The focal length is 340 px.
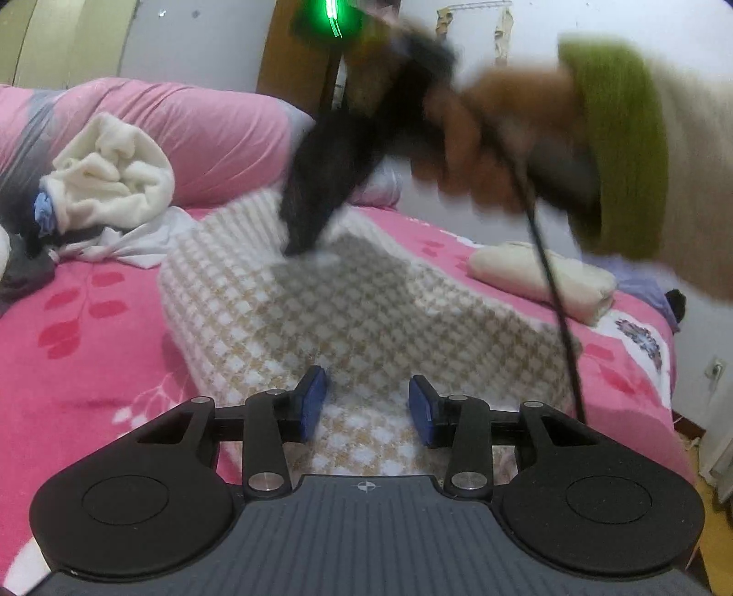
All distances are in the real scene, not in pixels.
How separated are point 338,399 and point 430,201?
1.801 meters

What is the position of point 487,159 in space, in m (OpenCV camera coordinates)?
(0.057, -0.070, 0.151)

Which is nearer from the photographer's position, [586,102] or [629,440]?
[586,102]

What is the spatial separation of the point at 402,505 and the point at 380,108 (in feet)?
0.511

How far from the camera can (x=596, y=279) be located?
467 millimetres

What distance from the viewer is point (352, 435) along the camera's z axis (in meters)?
0.127

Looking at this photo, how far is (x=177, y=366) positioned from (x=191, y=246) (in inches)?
3.50

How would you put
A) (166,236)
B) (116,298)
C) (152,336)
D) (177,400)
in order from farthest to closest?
(166,236)
(116,298)
(152,336)
(177,400)

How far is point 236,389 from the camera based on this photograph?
0.143m

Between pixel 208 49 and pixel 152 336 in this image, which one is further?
pixel 208 49

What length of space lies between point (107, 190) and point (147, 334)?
0.994 ft

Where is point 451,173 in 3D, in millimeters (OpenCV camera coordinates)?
(42, -67, 166)

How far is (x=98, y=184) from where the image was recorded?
0.361 m

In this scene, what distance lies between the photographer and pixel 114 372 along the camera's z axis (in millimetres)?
196

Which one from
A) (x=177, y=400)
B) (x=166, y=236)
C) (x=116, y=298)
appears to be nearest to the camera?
(x=177, y=400)

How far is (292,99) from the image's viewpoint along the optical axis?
2167 millimetres

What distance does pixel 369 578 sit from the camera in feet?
0.129

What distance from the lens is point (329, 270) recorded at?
0.190 metres

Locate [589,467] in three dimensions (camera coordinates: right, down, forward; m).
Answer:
(0.048, 0.036, 0.058)

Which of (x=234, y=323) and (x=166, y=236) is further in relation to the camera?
(x=166, y=236)

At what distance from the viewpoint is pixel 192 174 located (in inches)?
22.86

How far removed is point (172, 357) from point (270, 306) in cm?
12.6

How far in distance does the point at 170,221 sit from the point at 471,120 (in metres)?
0.486
